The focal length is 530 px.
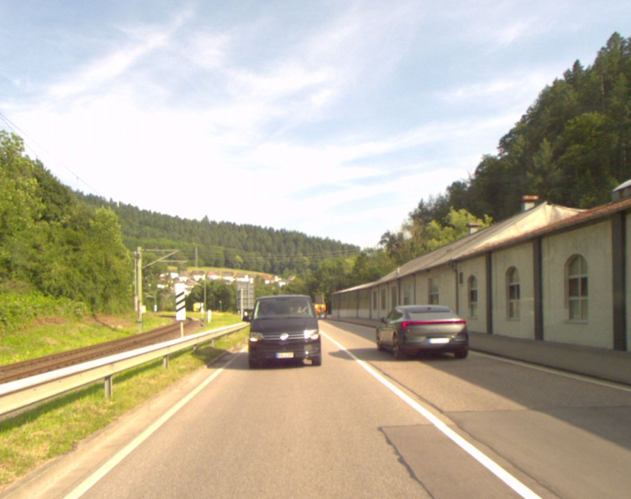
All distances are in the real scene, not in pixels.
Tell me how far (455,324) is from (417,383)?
1845 millimetres

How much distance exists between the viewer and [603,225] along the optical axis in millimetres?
16204

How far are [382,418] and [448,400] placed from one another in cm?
196

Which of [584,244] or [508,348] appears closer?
[584,244]

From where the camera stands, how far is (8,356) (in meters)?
23.7

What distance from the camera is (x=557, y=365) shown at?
13.5 metres

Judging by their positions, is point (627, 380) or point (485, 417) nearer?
point (485, 417)

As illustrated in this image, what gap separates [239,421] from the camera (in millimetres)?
7755

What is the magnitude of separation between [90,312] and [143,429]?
48139mm

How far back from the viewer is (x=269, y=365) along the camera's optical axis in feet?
43.1

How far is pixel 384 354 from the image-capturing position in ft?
59.1

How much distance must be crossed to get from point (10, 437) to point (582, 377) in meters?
10.6

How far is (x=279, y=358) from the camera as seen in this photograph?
13.0 meters

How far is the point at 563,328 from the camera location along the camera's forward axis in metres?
18.2

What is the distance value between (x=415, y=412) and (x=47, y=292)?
5024cm

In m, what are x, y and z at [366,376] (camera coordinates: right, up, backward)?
(1.22, -3.13, -12.87)

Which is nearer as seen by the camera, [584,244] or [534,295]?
[584,244]

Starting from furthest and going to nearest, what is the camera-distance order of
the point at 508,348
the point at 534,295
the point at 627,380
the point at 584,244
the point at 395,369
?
the point at 534,295, the point at 508,348, the point at 584,244, the point at 395,369, the point at 627,380

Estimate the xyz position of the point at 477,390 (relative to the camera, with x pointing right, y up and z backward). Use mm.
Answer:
(3148, -2777, -10340)

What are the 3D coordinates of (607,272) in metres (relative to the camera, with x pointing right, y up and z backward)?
(8.41, -0.77, -15.92)

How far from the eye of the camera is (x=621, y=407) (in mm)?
8357

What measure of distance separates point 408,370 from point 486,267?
1317cm

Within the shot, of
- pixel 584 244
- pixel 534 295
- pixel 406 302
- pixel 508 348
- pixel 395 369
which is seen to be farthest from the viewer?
pixel 406 302
